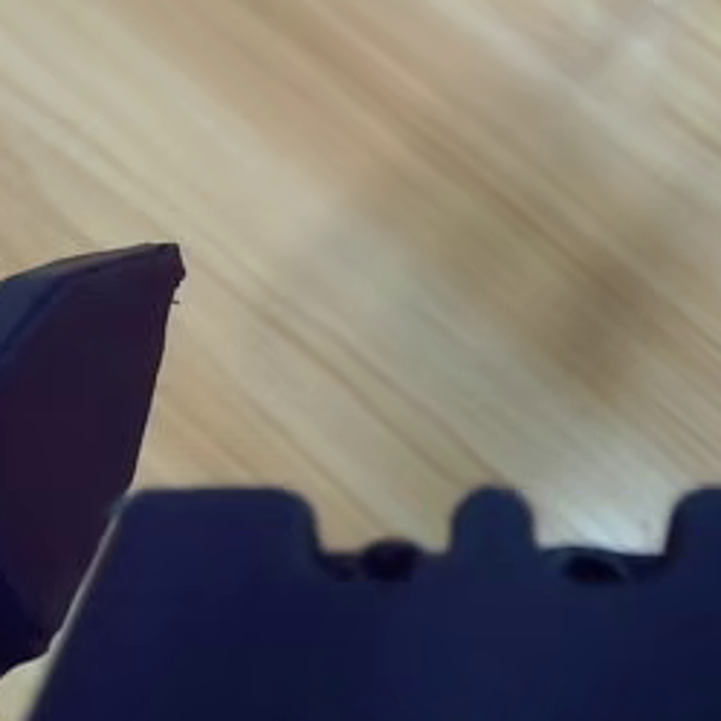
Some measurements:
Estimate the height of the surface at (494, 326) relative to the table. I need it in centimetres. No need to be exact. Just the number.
0
